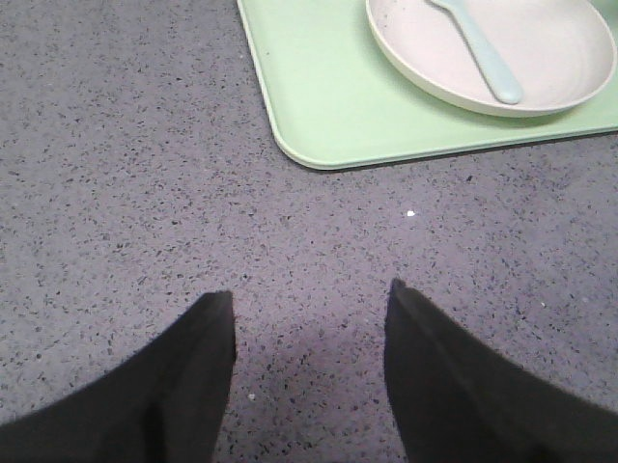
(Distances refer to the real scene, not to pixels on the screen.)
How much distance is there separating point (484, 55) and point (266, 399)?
0.29m

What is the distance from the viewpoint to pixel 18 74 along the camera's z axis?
32.1cm

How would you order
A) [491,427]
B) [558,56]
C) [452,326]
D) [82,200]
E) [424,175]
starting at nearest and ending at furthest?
1. [491,427]
2. [452,326]
3. [82,200]
4. [424,175]
5. [558,56]

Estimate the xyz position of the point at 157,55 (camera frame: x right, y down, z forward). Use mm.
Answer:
(-111, -113, 347)

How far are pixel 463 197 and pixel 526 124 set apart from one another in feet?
0.28

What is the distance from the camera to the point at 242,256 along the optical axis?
0.27 meters

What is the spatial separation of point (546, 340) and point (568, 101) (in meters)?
0.18

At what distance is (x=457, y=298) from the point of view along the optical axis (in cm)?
27.1

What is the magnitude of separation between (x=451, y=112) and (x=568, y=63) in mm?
117

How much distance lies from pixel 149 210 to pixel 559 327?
244 mm

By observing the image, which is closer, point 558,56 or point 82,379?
point 82,379

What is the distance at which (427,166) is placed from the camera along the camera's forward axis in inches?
12.63

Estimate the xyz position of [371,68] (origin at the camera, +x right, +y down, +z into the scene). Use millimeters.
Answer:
(47, -108, 363)

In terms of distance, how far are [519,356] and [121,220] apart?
234 mm

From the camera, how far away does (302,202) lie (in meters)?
0.29

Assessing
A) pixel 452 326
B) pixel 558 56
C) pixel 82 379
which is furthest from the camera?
pixel 558 56

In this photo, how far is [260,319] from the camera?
0.825 ft

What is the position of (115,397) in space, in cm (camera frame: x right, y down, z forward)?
(-2.9, 2.8, 7.2)

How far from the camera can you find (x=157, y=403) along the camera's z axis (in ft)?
0.24

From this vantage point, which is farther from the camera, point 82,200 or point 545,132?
point 545,132

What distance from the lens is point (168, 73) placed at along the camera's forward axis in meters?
0.34

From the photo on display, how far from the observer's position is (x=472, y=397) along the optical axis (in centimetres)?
7.3

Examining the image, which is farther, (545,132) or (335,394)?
(545,132)
